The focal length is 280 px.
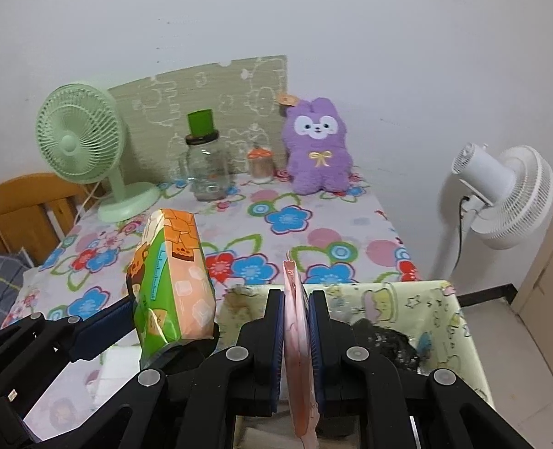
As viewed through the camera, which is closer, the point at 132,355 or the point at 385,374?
the point at 385,374

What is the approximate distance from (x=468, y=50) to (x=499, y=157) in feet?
0.976

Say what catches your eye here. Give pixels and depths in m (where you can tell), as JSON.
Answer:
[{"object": "pale yellow fabric basket", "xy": [458, 317], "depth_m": 0.177}, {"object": "wooden chair", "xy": [18, 208]}, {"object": "white fan", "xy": [503, 194], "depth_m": 0.503}, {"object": "thin pink packet", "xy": [300, 349], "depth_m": 0.101}]

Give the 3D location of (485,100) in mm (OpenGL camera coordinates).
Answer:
(563, 347, -559)

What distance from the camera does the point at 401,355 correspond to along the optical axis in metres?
0.211

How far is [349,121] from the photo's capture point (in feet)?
2.056

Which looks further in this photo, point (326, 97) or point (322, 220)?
point (326, 97)

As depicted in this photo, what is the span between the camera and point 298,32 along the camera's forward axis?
51.6 centimetres

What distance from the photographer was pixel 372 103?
23.56 inches

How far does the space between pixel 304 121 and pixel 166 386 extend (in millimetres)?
563

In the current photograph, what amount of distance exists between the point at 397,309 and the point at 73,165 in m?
0.584

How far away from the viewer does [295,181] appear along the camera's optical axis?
1.846 ft

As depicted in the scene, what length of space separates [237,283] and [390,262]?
0.216 metres

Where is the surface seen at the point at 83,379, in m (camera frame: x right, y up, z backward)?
(-0.240, -0.186, -0.245)

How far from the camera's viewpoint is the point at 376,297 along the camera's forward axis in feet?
0.717

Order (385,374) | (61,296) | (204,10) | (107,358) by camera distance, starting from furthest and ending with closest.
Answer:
1. (204,10)
2. (61,296)
3. (107,358)
4. (385,374)

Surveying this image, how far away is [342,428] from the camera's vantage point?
174 mm

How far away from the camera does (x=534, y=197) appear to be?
0.408 m
